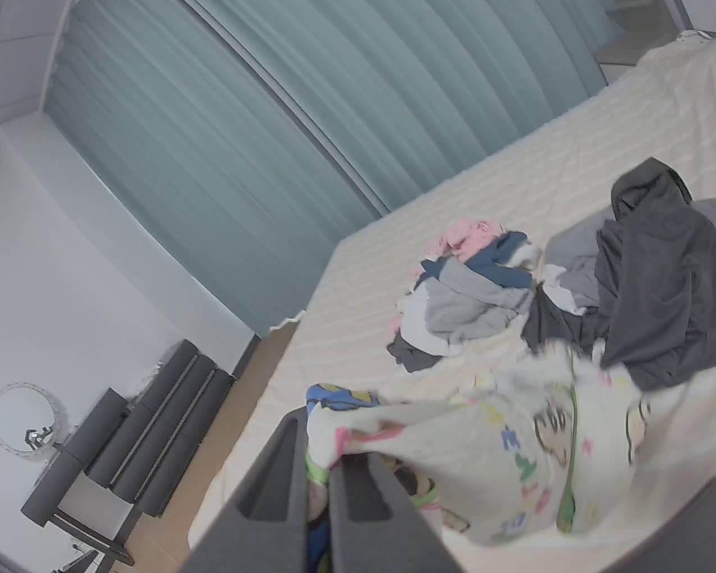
The range from the camera to the point at x=172, y=139 is 1.46 meters.
Seen from the camera, the point at x=491, y=51 lies at a depth of 1.01 meters.
In terms of distance to the camera, between the point at x=131, y=301 and the point at x=309, y=171 the larger belongs to the point at x=131, y=301.
Judging by eye, the point at x=75, y=367 is 1.48 meters from the camera.
Comparing how far the point at x=534, y=138 and the point at x=79, y=444 are from the camera, the nearer is the point at x=534, y=138.
